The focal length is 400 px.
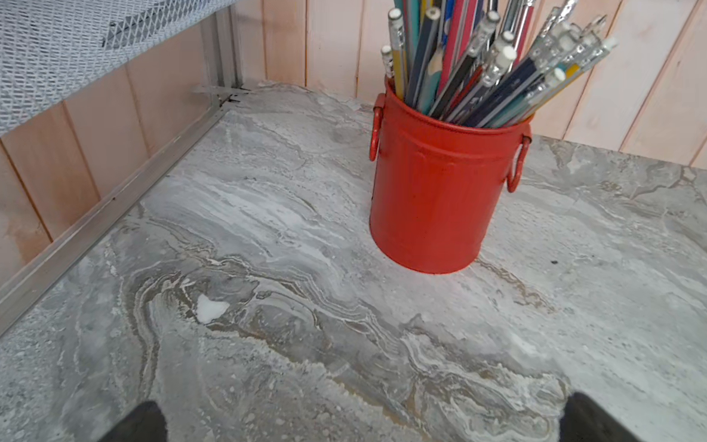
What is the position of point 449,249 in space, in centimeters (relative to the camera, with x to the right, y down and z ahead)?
(6.7, 1.8, 28.1)

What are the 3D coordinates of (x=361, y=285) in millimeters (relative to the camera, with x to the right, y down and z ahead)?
(6, 41, 282)

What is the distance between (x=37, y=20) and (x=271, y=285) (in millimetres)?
180

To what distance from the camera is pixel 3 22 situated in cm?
15.4

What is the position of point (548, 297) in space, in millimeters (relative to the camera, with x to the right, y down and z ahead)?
(140, 50, 288)

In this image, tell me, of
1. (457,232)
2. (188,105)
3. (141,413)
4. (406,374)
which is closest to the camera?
(141,413)

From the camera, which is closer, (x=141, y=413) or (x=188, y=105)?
(x=141, y=413)

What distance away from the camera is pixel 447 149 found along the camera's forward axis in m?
0.229

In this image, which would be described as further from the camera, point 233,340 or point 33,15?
point 233,340

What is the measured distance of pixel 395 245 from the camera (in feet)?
0.961

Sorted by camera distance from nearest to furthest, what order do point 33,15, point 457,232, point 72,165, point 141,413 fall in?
point 141,413 < point 33,15 < point 457,232 < point 72,165

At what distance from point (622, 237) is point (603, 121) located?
0.172 meters

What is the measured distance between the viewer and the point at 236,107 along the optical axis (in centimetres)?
44.0

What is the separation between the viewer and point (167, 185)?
13.36 inches

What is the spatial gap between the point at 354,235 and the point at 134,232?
16.3 centimetres

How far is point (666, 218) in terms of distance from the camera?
0.359m

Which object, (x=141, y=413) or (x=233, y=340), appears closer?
(x=141, y=413)

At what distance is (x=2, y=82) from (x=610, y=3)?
47.9cm

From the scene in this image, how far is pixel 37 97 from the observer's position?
0.548 feet

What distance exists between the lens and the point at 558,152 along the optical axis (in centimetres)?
42.3

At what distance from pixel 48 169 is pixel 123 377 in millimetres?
191

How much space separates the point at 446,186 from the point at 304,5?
31.9 centimetres

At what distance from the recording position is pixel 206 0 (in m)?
0.271
